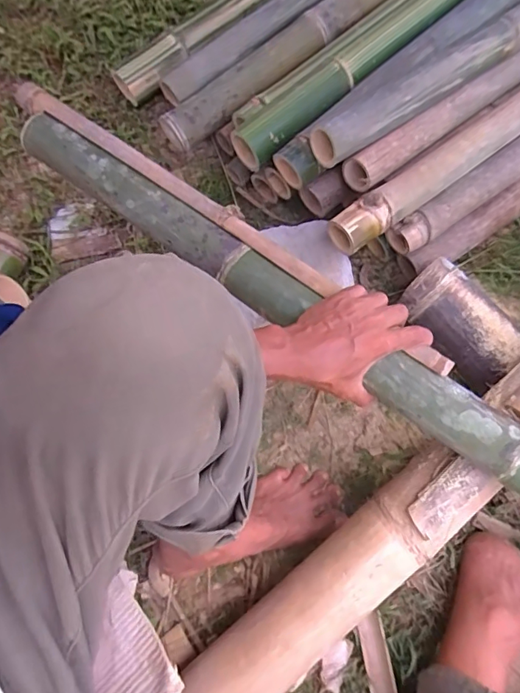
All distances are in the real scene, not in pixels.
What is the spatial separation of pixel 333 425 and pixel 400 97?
46.4 cm

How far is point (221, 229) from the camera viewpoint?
574 millimetres

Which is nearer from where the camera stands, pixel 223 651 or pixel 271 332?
pixel 271 332

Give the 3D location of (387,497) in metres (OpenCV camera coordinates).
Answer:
(0.147, 0.172, 0.554)

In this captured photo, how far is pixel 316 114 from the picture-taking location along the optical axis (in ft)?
2.294

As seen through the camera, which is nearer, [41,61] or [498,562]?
[498,562]

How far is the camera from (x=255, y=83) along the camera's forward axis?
777 mm

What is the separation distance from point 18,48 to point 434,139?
0.771 meters

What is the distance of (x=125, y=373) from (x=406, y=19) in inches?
31.43

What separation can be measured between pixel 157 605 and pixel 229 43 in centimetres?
84.0

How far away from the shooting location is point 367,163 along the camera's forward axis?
655mm

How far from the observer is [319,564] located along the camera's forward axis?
0.551m

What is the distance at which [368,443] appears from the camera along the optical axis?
69.0 centimetres

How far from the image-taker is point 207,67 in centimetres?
76.5

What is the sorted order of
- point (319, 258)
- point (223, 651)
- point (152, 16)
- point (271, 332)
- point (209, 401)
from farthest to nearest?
point (152, 16)
point (319, 258)
point (223, 651)
point (271, 332)
point (209, 401)

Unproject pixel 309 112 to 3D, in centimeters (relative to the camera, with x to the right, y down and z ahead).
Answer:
(7.4, -34.3, 69.8)

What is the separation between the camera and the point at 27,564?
274 mm

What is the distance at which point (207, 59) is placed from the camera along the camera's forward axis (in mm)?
765

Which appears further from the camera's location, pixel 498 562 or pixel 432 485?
pixel 498 562

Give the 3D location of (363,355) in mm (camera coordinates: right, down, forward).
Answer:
(107, 10, 493)

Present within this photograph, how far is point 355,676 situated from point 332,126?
2.242 ft

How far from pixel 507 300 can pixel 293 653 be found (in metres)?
0.575

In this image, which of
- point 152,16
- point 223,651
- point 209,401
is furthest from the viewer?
point 152,16
